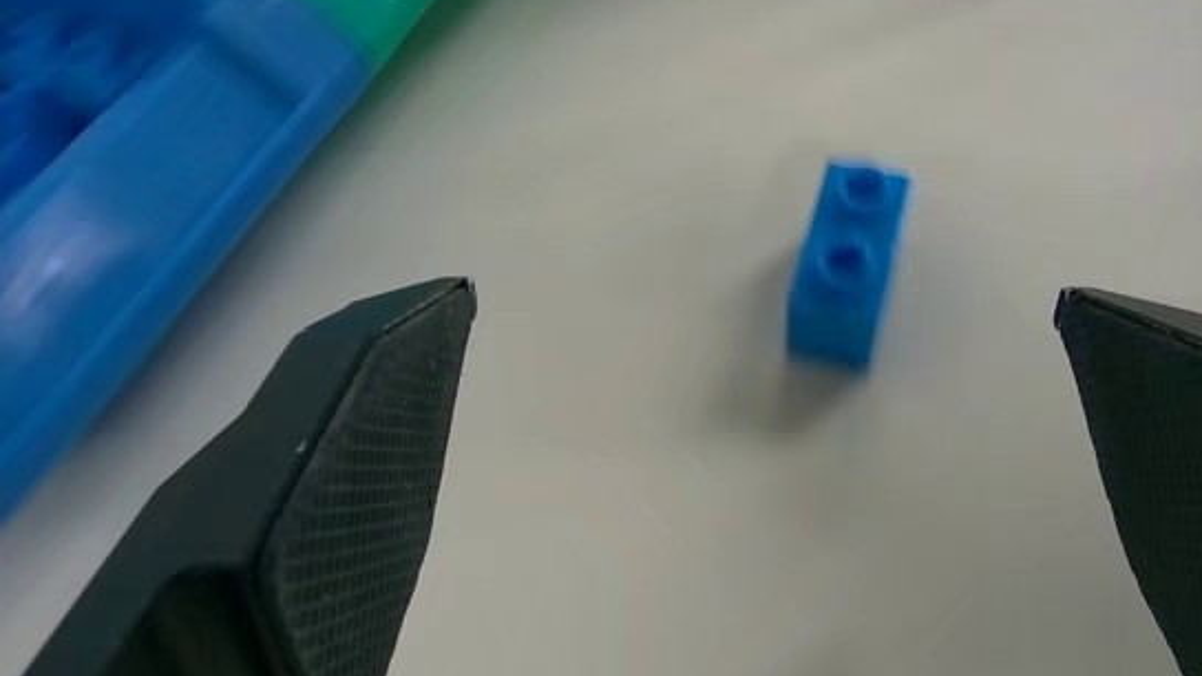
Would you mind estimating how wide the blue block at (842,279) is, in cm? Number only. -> 1.6
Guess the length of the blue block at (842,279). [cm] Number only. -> 3.7
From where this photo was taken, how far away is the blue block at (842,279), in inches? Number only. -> 6.0
